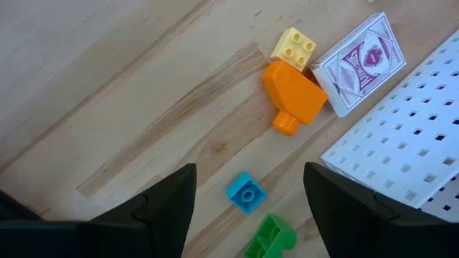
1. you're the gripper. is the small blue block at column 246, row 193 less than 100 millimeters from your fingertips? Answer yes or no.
no
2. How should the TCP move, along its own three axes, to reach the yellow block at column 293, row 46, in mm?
The hand-frame displacement from the fingertips to the yellow block at column 293, row 46 is 50 millimeters right, 56 millimeters up and 145 millimeters forward.
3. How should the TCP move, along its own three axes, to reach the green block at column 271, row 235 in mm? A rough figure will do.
The arm brings its fingertips to the green block at column 271, row 235 by translating the gripper 36 millimeters right, 150 millimeters down and 115 millimeters forward.
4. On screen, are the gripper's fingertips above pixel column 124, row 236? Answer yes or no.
Yes.
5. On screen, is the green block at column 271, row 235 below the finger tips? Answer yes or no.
Yes.
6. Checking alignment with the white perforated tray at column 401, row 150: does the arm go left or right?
Relative to the gripper, the white perforated tray is on the right.
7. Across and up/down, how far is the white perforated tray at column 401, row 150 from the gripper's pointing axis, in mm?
To center the white perforated tray at column 401, row 150 on the tool axis, the gripper moves 145 millimeters right and 33 millimeters down.
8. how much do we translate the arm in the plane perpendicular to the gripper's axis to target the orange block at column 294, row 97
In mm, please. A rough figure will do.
The end effector points straight at the orange block at column 294, row 97 after shifting 51 millimeters right and 9 millimeters up.
